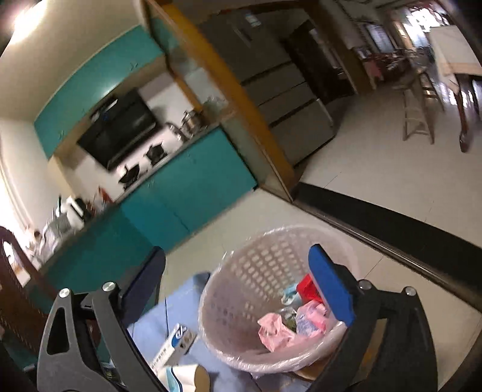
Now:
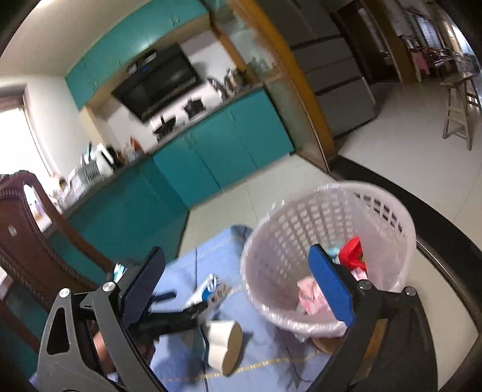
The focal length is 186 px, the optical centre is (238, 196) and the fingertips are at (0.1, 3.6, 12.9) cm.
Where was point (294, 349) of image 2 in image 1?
[264, 382]
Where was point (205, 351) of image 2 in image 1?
[178, 389]
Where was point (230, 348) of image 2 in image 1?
[197, 386]
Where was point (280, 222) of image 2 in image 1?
[232, 270]
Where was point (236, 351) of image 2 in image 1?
[205, 389]
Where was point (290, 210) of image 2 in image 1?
[241, 257]
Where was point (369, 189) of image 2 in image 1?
[314, 228]
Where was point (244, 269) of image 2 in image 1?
[201, 318]
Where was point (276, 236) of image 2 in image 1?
[231, 284]
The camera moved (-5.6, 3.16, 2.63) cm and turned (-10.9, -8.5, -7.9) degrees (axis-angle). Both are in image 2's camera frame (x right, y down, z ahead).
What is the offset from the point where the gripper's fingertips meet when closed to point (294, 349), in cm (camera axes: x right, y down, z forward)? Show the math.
In image 1: (264, 382)
Lens distortion: too large to triangulate
Depth ~ 19.0 cm
Right of the camera ~ 8.1 cm
Down from the camera ~ 21.9 cm
From the fingertips = (right, down, depth) - fingertips = (8.1, 21.9, 19.0) - (0.1, 3.6, 12.9) = (8.0, 18.3, 6.1) cm
Between the fingers? no
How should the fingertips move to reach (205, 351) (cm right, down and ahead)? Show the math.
In image 1: (178, 389)
Lens distortion: too large to triangulate
Depth ~ 19.7 cm
Right of the camera ~ -4.8 cm
Down from the camera ~ 22.5 cm
From the fingertips = (right, down, depth) - fingertips = (-4.8, 22.5, 19.7) - (0.1, 3.6, 12.9) = (-4.9, 18.9, 6.8) cm
Between the fingers? no
